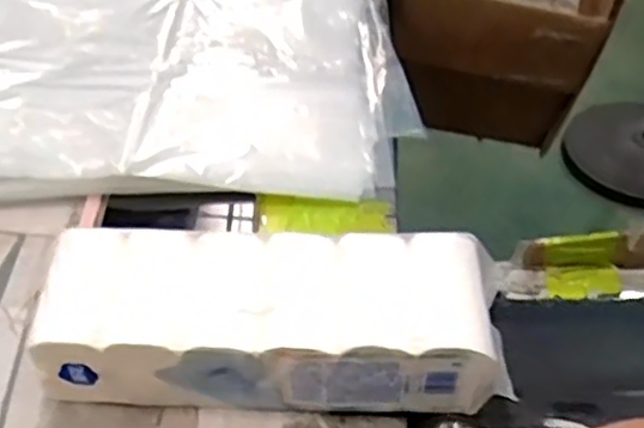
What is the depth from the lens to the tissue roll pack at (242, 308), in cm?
66.9
